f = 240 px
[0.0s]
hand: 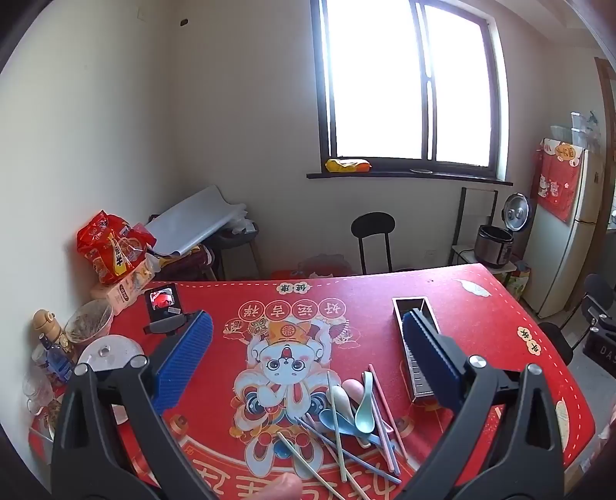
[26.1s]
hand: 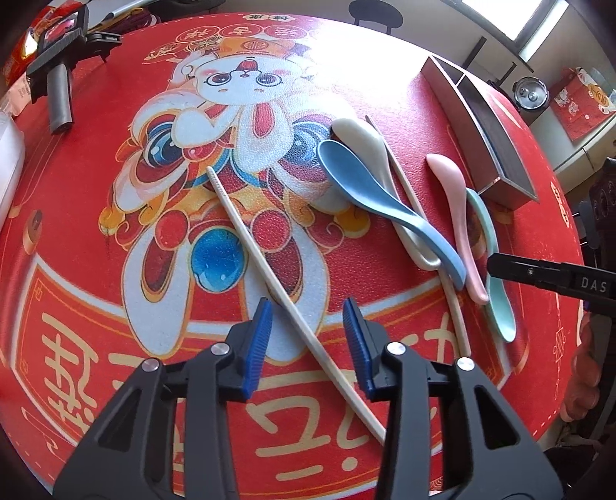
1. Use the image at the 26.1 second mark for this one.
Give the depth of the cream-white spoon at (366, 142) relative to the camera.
The depth is 17 cm.
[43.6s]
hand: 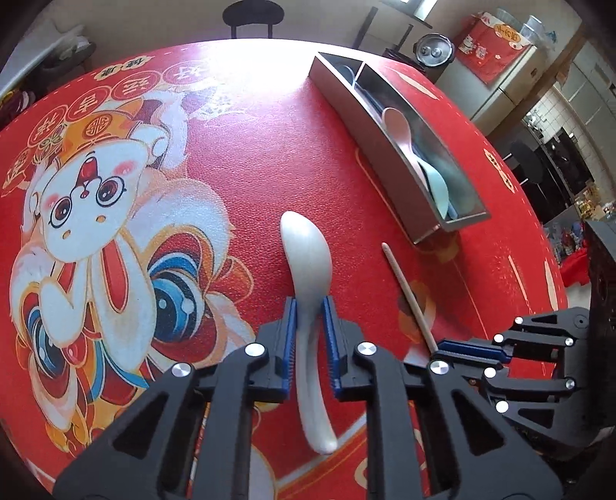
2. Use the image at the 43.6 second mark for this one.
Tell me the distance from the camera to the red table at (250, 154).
Looks like 18 cm.
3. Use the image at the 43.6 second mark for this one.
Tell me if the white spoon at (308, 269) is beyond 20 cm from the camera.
No
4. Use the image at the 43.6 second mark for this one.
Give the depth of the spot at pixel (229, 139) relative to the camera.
The camera is 18 cm from the spot at pixel (229, 139).
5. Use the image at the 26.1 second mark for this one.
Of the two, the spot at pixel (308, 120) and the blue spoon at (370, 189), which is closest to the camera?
Going with the blue spoon at (370, 189).
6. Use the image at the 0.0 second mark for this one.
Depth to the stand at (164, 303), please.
About 47 cm from the camera.
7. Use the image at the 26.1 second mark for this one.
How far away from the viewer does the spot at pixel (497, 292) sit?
Roughly 16 cm from the viewpoint.
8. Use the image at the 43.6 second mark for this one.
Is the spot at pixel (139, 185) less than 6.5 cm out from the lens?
No
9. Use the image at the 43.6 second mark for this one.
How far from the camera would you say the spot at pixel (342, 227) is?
Around 17 cm.
